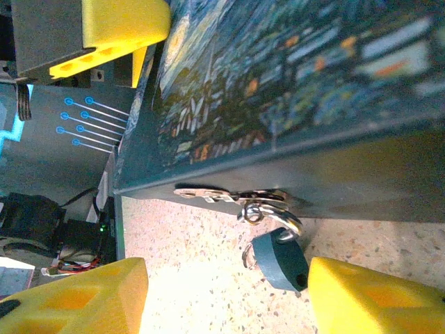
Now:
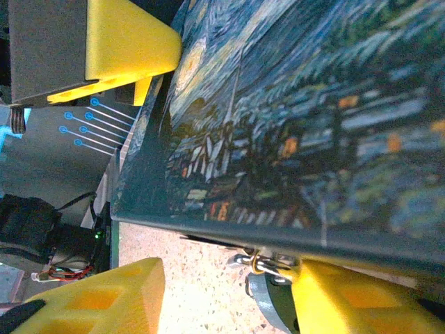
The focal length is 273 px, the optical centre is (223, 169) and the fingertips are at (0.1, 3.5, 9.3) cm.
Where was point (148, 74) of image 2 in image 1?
[141, 43]
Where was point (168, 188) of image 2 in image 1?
[161, 150]
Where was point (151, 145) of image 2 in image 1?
[145, 120]
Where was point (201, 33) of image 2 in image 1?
[185, 11]
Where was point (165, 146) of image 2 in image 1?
[157, 117]
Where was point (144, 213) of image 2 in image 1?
[142, 177]
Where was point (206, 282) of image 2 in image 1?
[209, 252]
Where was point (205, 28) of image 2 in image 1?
[188, 6]
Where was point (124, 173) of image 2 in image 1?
[123, 151]
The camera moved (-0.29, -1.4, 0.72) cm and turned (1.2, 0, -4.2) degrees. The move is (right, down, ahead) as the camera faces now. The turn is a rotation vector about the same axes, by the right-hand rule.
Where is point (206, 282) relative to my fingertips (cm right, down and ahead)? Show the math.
Match in image 1: (209, 252)
Lens distortion: small
Without the rotation = (209, 252) rotated by (-1.2, 0, 4.2) degrees = (203, 257)
Shift in y = 257 - 282 = -25 px
Pixels from centre = 257 - 169 = 88 px
Depth = (focal length * move down - pixels from centre * move ahead) / shift = (273 * (-1.4) - 88 * 0.72) / (-25) = (-382.2 - 63.36) / (-25) = -445.56 / (-25) = 17.8 cm
Right of the camera = (x - centre x) * depth / focal length = (206 - 223) * 17.8 / 273 = -1.1 cm
Down from the camera = (y - centre y) * depth / focal length = (282 - 169) * 17.8 / 273 = 7.4 cm
From the fingertips = (right, down, depth) - fingertips = (-1.1, 7.4, 17.8) - (0.1, 3.5, 9.3) = (-1.2, 3.9, 8.5) cm
Would closing now pinch that exact spot? no
